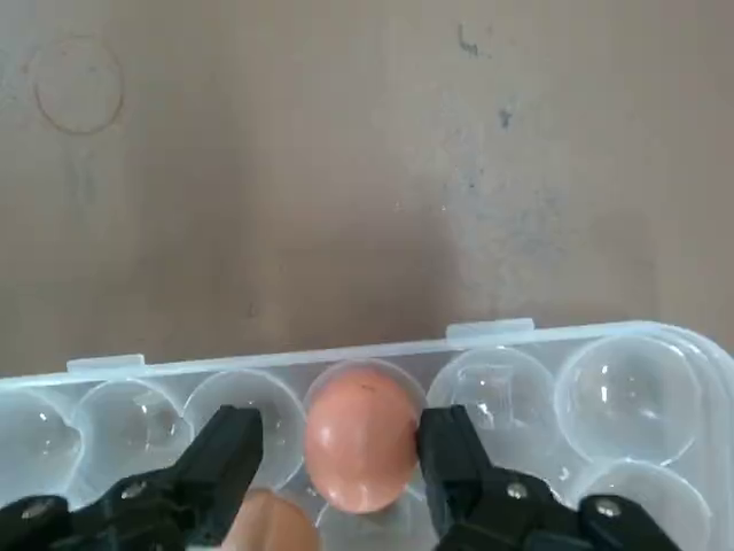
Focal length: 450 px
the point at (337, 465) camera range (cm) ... 14.4
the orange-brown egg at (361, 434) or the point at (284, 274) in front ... orange-brown egg at (361, 434)
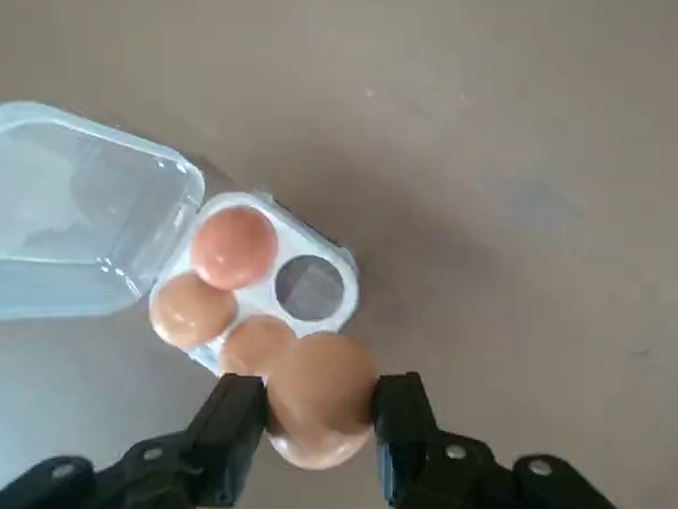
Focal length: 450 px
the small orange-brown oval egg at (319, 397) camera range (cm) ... 12.8
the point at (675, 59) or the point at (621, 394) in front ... point at (675, 59)
